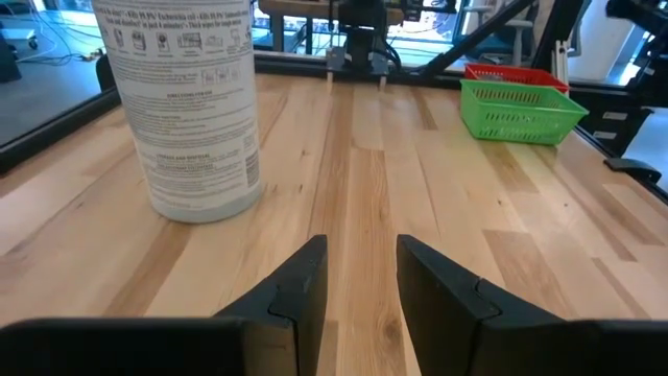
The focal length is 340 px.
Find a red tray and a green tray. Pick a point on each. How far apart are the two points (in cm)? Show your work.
Red tray: pixel (485, 72), depth ≈ 63.5 cm
Green tray: pixel (516, 113), depth ≈ 45.9 cm
Offset across the image ≈ 12.3 cm
Depth offset = 63.5 − 45.9 = 17.6 cm
Total distance = √(offset across the image² + depth offset²) = √(12.3² + 17.6²) = 21.5 cm
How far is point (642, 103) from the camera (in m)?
0.668
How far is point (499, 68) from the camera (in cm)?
63.2
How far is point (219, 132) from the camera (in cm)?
26.6
